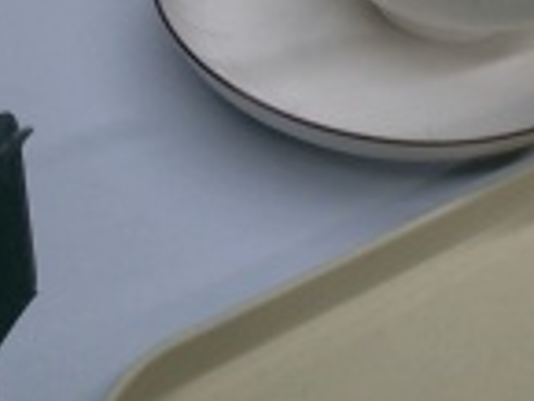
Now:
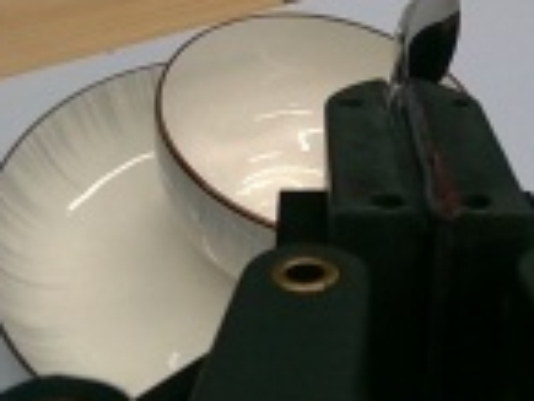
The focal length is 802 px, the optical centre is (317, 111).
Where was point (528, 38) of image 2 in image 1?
out of view
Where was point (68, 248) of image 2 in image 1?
[227, 7]
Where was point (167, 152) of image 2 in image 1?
out of view
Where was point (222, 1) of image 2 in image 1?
out of view
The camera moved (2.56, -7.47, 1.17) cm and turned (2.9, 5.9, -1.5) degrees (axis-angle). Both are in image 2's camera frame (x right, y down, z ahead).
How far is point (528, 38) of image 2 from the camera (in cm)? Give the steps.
In image 1: out of view, so can't triangulate
Depth by eye ≈ 45.8 cm
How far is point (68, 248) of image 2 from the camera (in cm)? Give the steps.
In image 1: (227, 7)
Lens distortion: small
Without the rotation = (227, 7) rotated by (-2.9, -5.9, 1.5) degrees = (145, 43)
Shift in y = 43 - 248 = -205 px
Pixels from centre = 43 - 111 = -68 px
Depth = (focal length * move down - pixels from centre * move ahead) / shift = (802 * (-7.47) - (-68) * 1.17) / (-205) = (-5990.94 - (-79.56)) / (-205) = -5911.38 / (-205) = 28.8 cm
